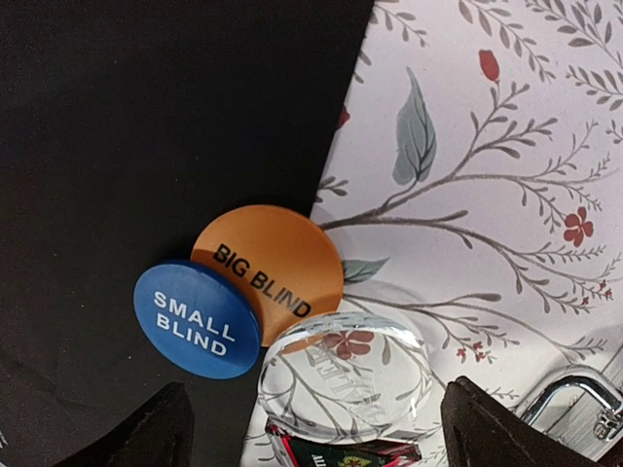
How far apart are the spot at pixel (x=172, y=245) and the spot at pixel (x=521, y=364) in real space, point to point?
a) 0.138 m
b) 0.196 m
c) 0.097 m
d) 0.068 m
=> a) 0.138 m
Is the camera more than 0.3 m away from the spot at pixel (x=521, y=364)?
a) No
b) Yes
=> a) No
the camera and the spot at pixel (x=372, y=46) more than 0.037 m apart?
a) Yes
b) No
=> a) Yes
